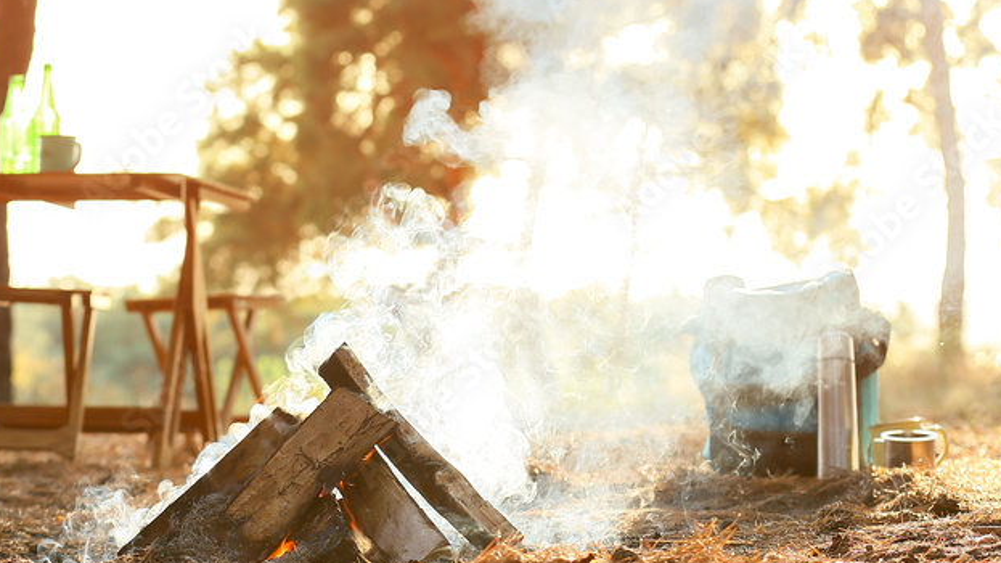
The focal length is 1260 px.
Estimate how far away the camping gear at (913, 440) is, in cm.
445.3
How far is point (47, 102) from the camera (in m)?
5.738
